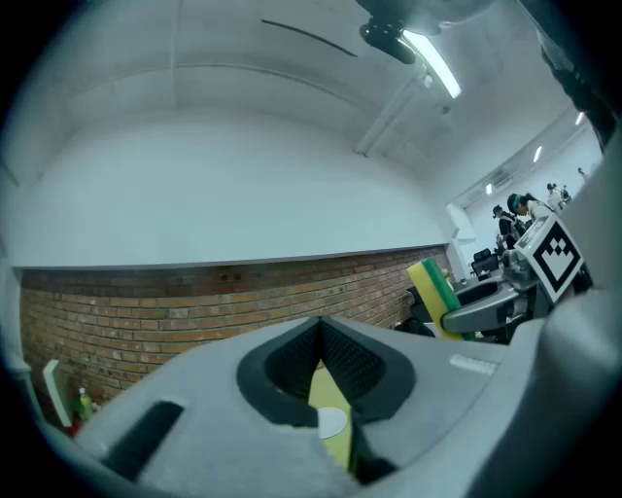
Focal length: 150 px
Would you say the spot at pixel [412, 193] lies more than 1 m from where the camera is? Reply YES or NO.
YES
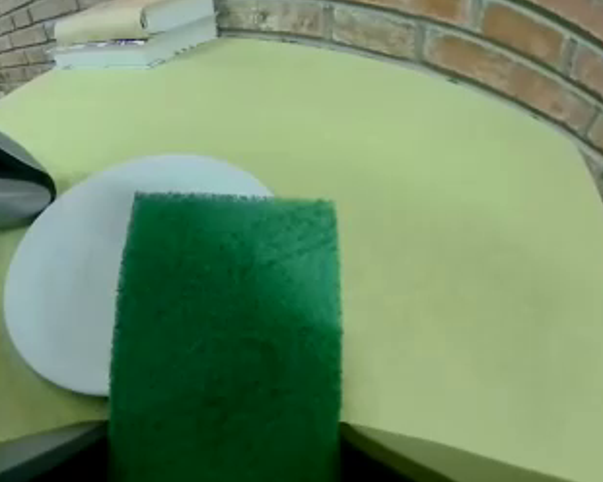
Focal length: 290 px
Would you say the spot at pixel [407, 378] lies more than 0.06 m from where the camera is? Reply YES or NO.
YES
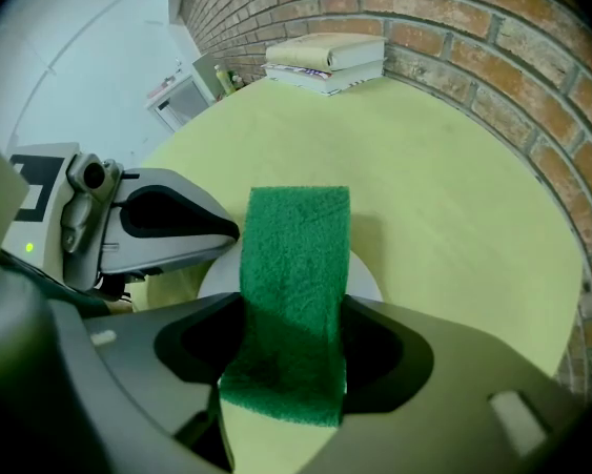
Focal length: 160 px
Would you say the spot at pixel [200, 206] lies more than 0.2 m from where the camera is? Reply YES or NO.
NO
